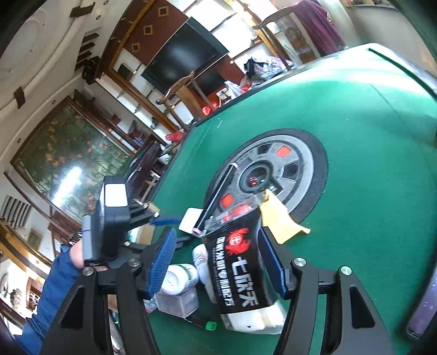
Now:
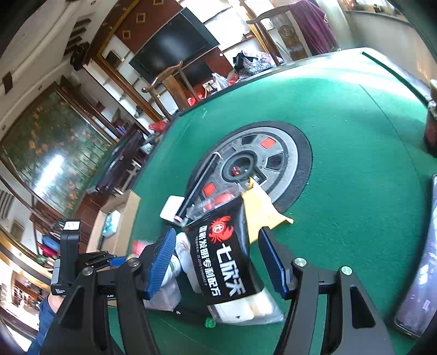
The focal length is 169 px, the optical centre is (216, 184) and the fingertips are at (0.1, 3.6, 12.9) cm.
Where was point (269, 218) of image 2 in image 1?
[285, 229]
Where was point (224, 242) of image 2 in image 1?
[240, 255]
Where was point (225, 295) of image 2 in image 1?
[238, 306]
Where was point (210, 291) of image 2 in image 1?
[223, 301]
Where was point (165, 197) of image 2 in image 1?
[183, 209]
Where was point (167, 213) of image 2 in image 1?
[185, 225]
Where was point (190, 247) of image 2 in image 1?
[208, 258]
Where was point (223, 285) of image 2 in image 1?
[237, 297]
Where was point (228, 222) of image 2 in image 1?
[245, 234]
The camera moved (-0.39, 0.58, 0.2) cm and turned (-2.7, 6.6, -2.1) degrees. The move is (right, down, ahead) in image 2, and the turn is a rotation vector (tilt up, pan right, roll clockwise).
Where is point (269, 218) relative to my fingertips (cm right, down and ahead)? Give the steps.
Same point in image 1: (285, 229)
Lens distortion: small
Without the rotation = (285, 229) rotated by (2.7, -6.6, 2.1) degrees = (261, 221)
Parallax in x = 261 - 269 = -8 px, too small to triangulate
Depth by eye ≈ 16.5 cm
Right of the camera ≈ 5.4 cm
Down from the camera ≈ 3.5 cm
From the fingertips = (right, down, depth) - fingertips = (5.4, 3.5, 16.5) - (0.1, 3.6, 12.9) = (5.3, -0.1, 3.6) cm
Between the fingers? no
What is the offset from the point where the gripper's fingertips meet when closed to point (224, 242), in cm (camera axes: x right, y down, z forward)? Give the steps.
Same point in image 1: (240, 255)
Lens distortion: small
Without the rotation = (240, 255) rotated by (2.7, -6.6, 2.1) degrees = (218, 246)
Parallax in x = 218 - 224 = -6 px, too small to triangulate
Depth by eye ≈ 13.5 cm
Right of the camera ≈ 0.6 cm
Down from the camera ≈ 4.8 cm
From the fingertips = (right, down, depth) - fingertips = (0.6, 4.8, 13.5) - (0.1, 3.6, 12.9) = (0.5, 1.2, 0.6) cm
Between the fingers? maybe
